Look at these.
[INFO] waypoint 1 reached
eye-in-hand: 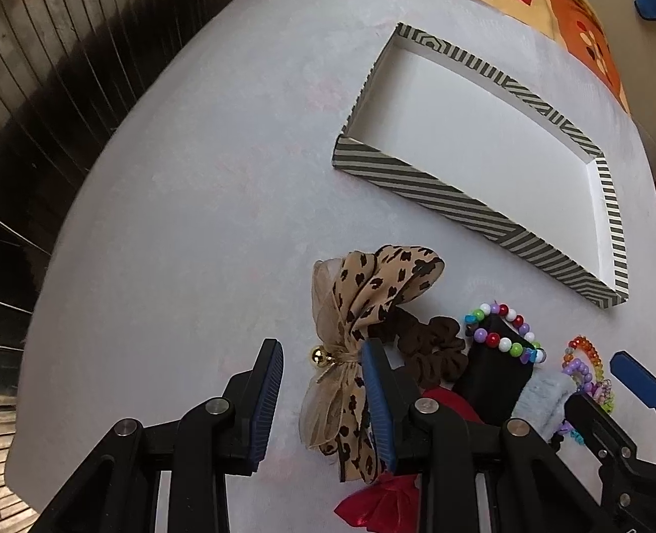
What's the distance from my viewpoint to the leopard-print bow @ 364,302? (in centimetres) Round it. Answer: 17
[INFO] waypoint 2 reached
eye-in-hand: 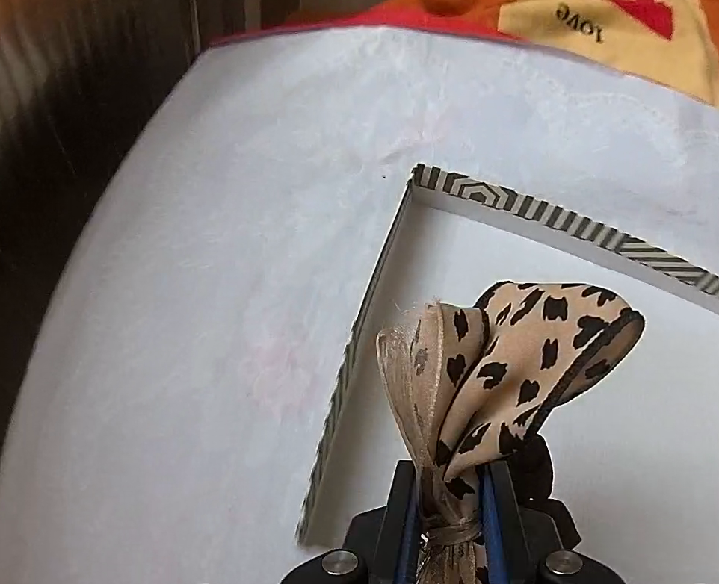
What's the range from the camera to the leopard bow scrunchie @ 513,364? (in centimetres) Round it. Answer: 10
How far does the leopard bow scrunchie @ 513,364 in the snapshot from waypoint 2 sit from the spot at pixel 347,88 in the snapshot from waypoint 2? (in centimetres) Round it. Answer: 28
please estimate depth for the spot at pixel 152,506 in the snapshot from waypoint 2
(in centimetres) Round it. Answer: 19
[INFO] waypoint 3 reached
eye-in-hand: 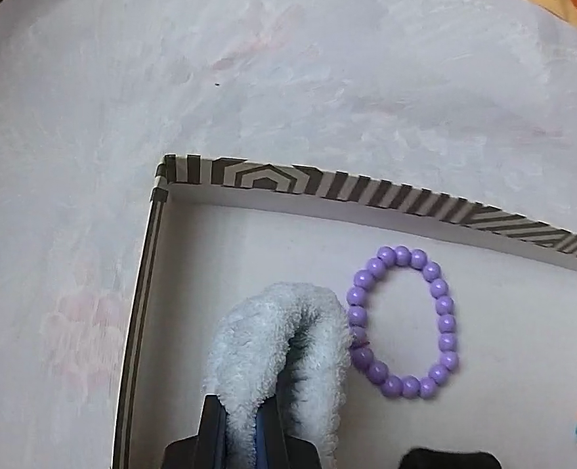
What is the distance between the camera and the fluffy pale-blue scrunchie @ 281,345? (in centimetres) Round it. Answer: 11
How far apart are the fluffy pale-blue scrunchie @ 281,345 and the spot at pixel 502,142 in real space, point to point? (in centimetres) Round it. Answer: 23
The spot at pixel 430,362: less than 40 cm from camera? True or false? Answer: True
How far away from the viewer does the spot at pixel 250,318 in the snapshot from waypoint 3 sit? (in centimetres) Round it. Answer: 12
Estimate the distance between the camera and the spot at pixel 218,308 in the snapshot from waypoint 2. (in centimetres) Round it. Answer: 25
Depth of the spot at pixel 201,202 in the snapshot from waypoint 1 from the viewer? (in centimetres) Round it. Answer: 20
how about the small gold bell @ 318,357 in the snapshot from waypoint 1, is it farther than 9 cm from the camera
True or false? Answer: True
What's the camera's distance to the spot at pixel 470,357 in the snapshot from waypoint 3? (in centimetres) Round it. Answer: 18
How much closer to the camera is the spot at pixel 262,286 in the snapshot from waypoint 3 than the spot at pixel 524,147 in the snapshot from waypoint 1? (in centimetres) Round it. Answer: 11
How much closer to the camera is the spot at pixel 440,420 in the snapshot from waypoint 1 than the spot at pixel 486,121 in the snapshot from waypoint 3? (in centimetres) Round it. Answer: 18
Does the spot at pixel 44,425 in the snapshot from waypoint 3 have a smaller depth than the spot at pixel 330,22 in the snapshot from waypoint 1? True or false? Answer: True
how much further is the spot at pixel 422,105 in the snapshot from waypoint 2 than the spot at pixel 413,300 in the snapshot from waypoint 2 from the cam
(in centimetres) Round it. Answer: 6
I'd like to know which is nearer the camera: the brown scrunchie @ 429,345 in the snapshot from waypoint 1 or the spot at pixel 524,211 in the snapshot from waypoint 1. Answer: brown scrunchie @ 429,345 in the snapshot from waypoint 1
